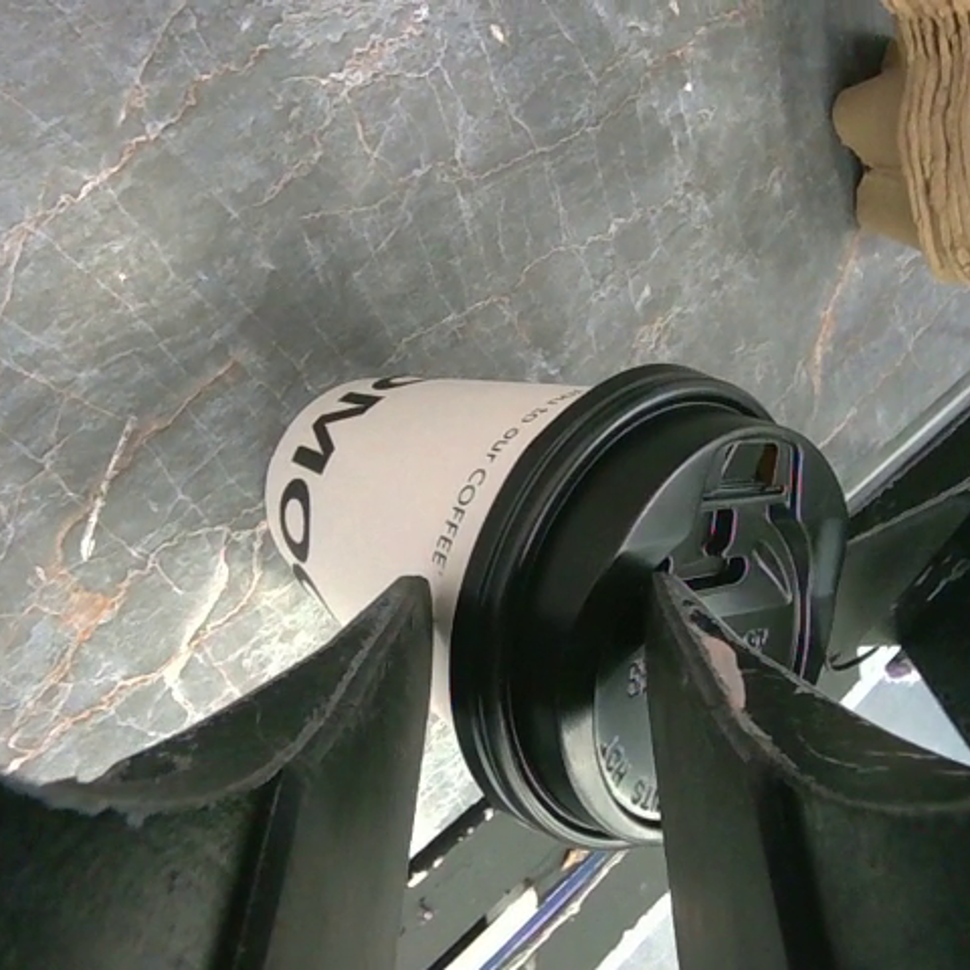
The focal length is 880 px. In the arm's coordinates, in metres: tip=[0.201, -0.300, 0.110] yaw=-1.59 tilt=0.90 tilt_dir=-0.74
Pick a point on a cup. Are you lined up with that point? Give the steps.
Cup: pixel (528, 494)
Going straight down, the gripper lands at: (533, 596)
Offset right in the image ≈ -0.004 m
Offset up in the image ≈ 0.020 m
Image right, in the arm's axes = (cos(yaw), sin(yaw)) = (cos(-1.59), sin(-1.59)) = (-0.019, -1.000)
Image up, in the arm's axes = (-sin(yaw), cos(yaw)) = (1.000, -0.019)
Move = offset right × image right + offset up × image up = -0.004 × (-0.019, -1.000) + 0.020 × (1.000, -0.019) = (0.020, 0.004) m
Target = tip + move = (0.201, -0.300) + (0.020, 0.004) = (0.221, -0.296) m
Distance to move = √(0.020² + 0.004²) = 0.02040 m
Lined up (within 0.02 m)? 0.02040 ≥ 0.02, so no
